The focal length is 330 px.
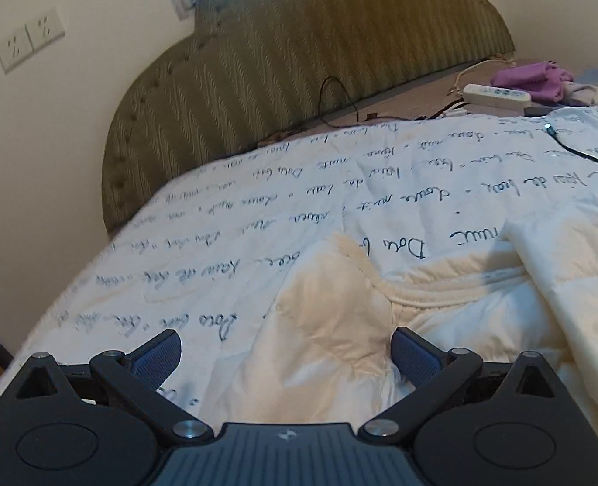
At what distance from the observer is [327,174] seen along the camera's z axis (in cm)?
39.3

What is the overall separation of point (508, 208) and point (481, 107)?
0.542m

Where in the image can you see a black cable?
[583, 154]

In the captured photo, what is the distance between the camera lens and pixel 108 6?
53.2 cm

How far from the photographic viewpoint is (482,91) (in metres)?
0.627

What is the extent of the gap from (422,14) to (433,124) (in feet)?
3.023

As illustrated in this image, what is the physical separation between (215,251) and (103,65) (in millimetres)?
619

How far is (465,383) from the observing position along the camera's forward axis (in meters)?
0.073

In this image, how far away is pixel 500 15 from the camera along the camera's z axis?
1.255m

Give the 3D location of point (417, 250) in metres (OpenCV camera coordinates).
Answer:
(0.087, 0.005, 0.229)

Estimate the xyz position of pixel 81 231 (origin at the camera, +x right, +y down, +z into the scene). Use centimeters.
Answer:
(-52.2, -3.2, 66.2)

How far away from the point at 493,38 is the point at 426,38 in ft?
2.198

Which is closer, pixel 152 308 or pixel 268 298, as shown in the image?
pixel 268 298

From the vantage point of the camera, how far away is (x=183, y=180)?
543 millimetres

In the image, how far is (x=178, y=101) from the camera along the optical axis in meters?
0.665

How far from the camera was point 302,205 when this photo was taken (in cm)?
34.6

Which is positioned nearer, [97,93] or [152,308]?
[152,308]

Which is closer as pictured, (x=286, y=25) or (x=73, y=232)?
(x=73, y=232)
